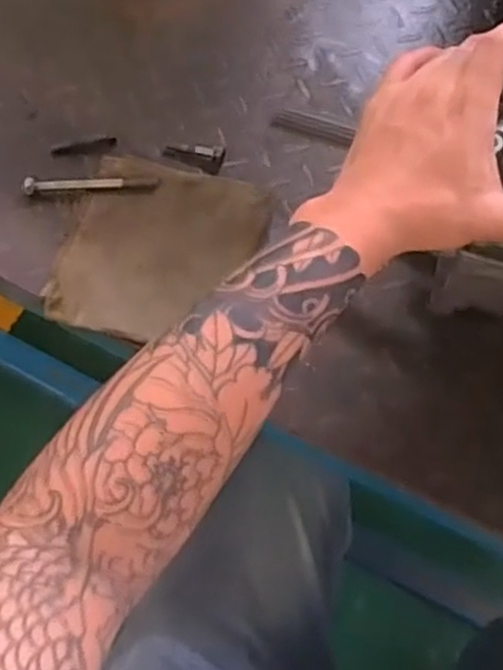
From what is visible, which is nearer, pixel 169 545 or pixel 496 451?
pixel 169 545

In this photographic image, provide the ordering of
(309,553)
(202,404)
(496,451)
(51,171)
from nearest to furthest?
(202,404) → (496,451) → (51,171) → (309,553)

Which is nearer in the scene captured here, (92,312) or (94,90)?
(92,312)

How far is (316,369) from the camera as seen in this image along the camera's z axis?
1.757 feet

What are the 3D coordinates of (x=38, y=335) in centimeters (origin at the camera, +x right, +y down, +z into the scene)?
(-35.0, -0.3, 124.5)

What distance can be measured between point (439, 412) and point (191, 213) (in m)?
0.229

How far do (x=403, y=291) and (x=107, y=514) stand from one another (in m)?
0.305

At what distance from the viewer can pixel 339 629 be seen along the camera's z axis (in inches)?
44.14

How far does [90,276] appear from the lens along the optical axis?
54.8 cm

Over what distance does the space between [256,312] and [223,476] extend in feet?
0.263

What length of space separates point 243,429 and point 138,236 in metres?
0.238

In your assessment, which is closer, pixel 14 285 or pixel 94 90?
pixel 14 285

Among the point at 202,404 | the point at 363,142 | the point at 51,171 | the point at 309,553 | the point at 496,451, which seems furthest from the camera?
the point at 309,553

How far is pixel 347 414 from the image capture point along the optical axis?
52.9 centimetres

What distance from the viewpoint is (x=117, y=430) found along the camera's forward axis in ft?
1.149

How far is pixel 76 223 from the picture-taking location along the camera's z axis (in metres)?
0.575

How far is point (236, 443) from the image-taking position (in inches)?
14.69

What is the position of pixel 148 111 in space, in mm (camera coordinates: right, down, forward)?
(-86, -187, 613)

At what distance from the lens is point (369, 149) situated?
0.425m

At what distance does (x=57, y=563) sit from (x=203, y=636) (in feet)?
1.037

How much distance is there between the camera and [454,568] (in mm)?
965

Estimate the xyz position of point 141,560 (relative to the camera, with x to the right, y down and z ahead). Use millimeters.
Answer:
(-50, 100, 355)

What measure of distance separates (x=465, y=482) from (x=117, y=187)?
32.8 centimetres
